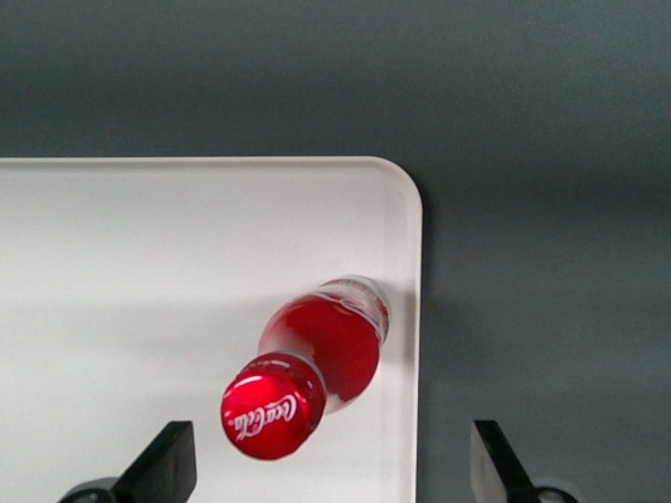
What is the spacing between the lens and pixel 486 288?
306 mm

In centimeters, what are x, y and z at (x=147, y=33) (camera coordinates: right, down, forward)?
(-12.6, -14.7, 33.4)

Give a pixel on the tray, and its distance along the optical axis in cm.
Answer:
(101,277), 34.2 cm

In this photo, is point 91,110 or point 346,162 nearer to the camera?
point 346,162

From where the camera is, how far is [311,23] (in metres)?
0.319

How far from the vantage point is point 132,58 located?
1.102 feet

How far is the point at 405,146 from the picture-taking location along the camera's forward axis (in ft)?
1.022

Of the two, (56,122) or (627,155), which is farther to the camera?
(56,122)

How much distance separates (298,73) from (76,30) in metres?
0.158

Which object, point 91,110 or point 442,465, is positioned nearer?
point 442,465

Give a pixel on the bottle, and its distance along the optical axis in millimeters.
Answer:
(306, 369), 149 millimeters

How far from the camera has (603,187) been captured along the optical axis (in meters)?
0.295

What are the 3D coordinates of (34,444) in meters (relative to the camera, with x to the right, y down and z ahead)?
(-0.216, 0.139, 0.352)

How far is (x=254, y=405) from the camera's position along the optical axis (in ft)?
0.449

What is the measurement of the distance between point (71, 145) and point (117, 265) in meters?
0.090

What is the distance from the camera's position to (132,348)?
340mm

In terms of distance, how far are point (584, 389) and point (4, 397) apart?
0.401 meters

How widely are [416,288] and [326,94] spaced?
138mm

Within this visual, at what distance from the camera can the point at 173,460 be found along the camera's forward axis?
0.422ft
